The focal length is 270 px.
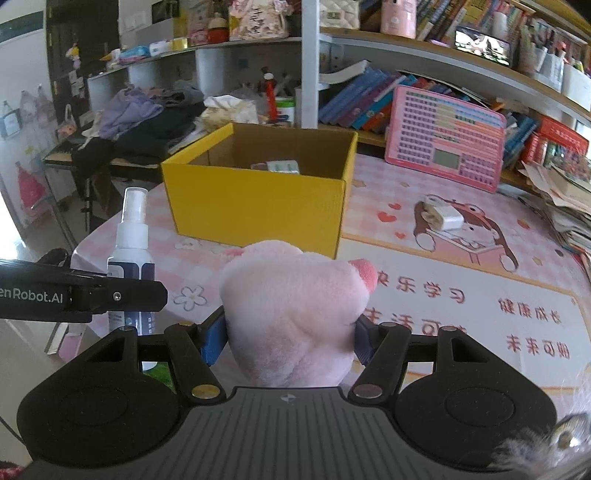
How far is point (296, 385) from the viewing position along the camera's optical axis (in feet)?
0.341

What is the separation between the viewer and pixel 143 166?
60.4cm

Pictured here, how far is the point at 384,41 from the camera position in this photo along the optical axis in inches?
20.86

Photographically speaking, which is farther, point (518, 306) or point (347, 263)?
point (518, 306)

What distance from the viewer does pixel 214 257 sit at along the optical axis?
0.363m

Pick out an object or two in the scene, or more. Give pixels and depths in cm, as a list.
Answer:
- cartoon-print mat [480, 288]: 31.2 cm
- white plug-in charger block [443, 216]: 40.2 cm
- pink keyboard-style learning board [447, 142]: 56.7 cm
- soft pink plush toy [292, 314]: 10.9 cm

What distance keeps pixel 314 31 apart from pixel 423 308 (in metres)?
0.653

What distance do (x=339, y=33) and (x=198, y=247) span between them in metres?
0.597

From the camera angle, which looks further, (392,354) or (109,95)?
(109,95)

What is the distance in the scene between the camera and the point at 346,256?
0.366 metres

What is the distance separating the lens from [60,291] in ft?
0.279

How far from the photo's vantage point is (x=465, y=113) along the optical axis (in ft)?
1.732

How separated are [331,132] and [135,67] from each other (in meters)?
0.996

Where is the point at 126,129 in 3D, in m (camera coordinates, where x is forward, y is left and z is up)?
(0.669, 0.471, 0.346)

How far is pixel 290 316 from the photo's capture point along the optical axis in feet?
0.356

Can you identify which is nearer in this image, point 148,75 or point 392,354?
point 392,354

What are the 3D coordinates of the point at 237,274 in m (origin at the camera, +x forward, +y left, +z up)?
(0.130, 0.023, -0.013)

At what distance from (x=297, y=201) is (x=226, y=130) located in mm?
257
